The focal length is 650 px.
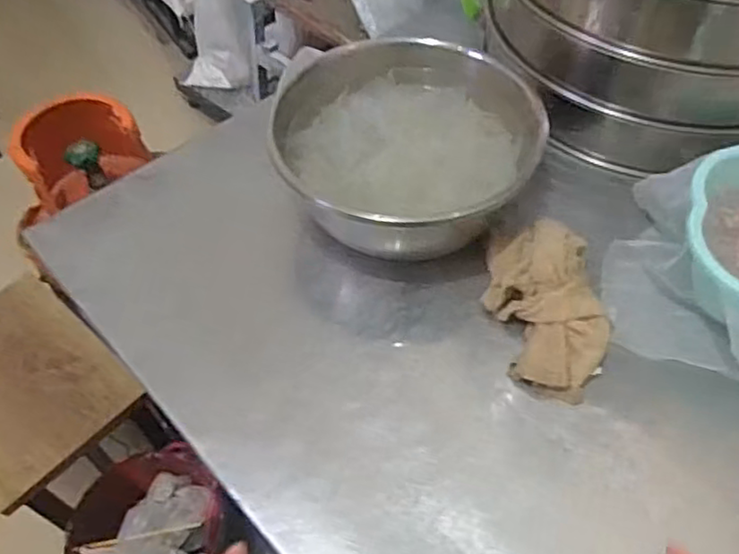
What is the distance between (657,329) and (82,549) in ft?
2.92

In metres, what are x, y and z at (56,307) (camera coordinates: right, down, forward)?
(-0.501, 0.049, 1.080)

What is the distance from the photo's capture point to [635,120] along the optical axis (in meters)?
0.88

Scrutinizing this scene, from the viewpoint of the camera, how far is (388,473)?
2.129ft

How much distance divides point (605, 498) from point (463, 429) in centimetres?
15.1

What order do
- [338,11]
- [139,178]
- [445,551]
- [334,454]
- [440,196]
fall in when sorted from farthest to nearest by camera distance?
[338,11] → [139,178] → [440,196] → [334,454] → [445,551]

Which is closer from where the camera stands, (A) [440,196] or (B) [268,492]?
(B) [268,492]

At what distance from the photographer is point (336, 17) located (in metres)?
1.44

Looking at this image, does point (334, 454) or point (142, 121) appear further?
point (142, 121)

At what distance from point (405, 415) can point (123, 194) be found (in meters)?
0.49

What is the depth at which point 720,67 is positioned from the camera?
0.81 meters

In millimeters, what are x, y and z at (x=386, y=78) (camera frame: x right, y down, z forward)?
(25, -275, 899)

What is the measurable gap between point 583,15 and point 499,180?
0.28 m

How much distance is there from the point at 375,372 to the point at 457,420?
0.10m

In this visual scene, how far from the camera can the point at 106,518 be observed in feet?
3.63

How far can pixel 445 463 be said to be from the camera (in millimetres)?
651

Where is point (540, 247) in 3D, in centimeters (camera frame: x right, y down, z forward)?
(19.8, -3.4, 74.3)

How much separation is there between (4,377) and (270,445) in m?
0.59

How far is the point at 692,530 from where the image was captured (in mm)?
593

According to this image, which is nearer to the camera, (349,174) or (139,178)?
(349,174)

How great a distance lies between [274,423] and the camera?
0.69 meters

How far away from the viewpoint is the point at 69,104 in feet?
3.56

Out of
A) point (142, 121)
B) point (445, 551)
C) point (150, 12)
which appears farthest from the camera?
point (150, 12)
